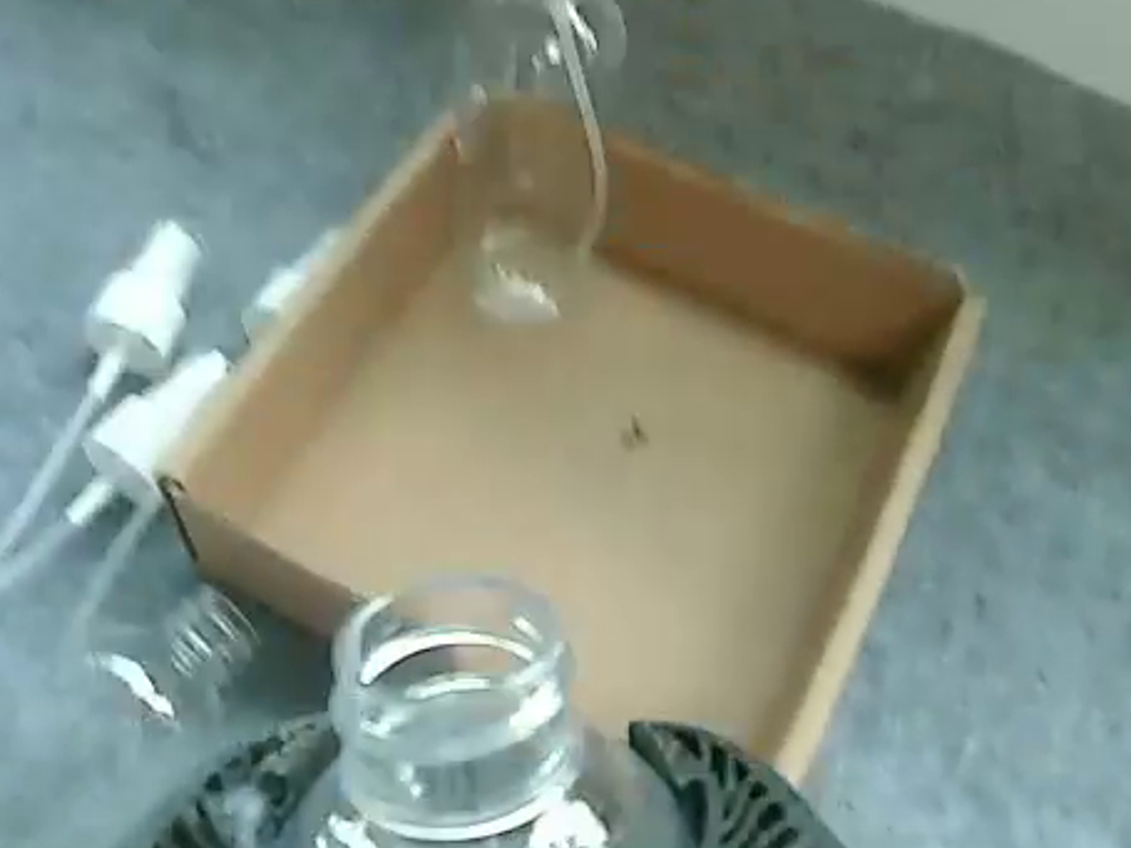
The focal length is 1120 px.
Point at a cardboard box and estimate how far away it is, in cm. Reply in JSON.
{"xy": [694, 458], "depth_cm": 31.1}
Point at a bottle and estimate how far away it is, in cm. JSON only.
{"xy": [545, 26], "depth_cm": 25.2}
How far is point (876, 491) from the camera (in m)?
0.283
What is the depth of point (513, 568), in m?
0.291
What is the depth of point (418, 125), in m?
0.367
